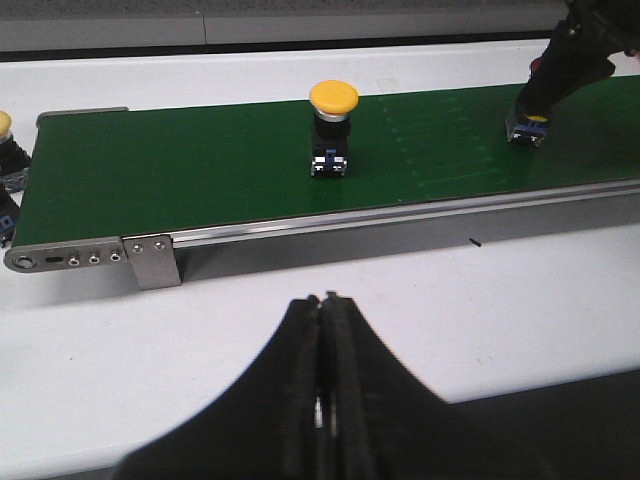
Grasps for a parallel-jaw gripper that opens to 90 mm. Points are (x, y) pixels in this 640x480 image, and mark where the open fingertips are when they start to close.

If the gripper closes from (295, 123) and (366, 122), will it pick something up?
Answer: Yes

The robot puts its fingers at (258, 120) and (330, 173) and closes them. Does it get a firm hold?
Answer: No

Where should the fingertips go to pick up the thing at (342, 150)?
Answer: [[294, 126], [367, 121]]

